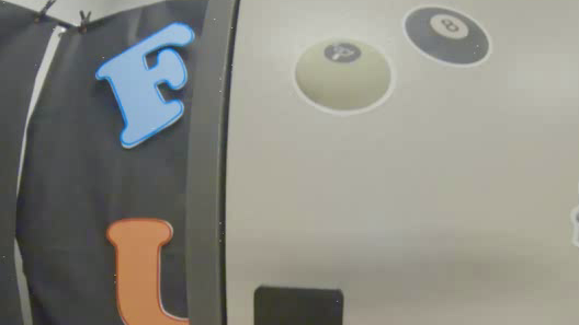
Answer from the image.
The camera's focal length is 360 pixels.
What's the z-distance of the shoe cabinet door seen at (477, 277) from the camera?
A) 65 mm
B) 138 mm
B
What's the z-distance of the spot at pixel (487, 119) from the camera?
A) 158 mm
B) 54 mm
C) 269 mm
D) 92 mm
A
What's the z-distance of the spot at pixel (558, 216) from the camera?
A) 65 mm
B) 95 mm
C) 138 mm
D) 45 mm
C
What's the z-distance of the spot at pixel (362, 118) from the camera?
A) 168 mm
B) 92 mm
A
